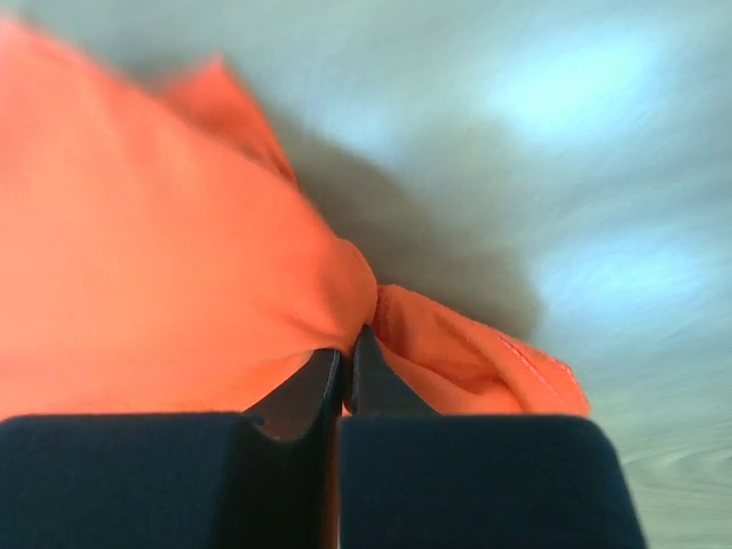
distance from camera to the orange t-shirt at column 148, row 263?
(1) 0.145 metres (2) 0.216 metres
(2)
Camera distance of the point at column 687, row 365?
(1) 0.192 metres (2) 0.413 metres
(1)
the camera and the point at column 353, row 111 more than 0.1 metres apart?
(1) No (2) Yes
(2)
Can you tell me which is farther away, the point at column 357, row 148 or the point at column 53, row 269?
(1) the point at column 53, row 269 (2) the point at column 357, row 148
(1)
Camera distance of the point at column 439, row 347?
(1) 0.089 metres (2) 0.368 metres (3) 0.181 metres (4) 0.750 metres
(3)
I need to know if the point at column 543, row 24 is closer than 0.1 metres to the camera.
(1) No (2) Yes
(1)
depth of the point at column 133, row 156
(1) 0.371 metres (2) 0.204 metres
(2)
